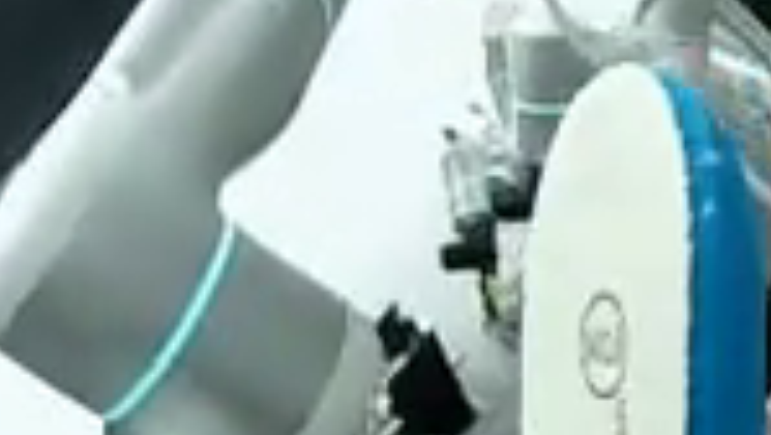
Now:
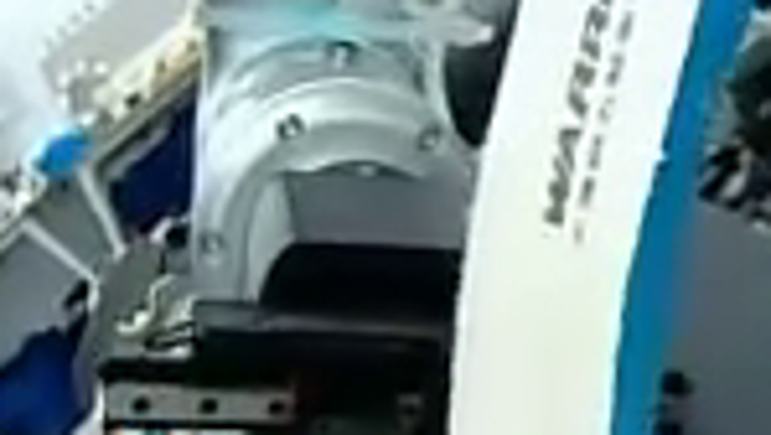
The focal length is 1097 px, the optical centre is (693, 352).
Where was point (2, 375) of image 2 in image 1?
out of view
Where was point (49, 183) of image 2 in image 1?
out of view
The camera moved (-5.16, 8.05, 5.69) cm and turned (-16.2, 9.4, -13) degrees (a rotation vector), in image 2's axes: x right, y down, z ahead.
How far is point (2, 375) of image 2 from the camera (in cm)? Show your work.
Same point in image 1: out of view, so can't triangulate
Estimated depth ≈ 372.9 cm
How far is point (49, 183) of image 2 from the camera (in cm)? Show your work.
Same point in image 1: out of view, so can't triangulate
Estimated depth ≈ 372.9 cm
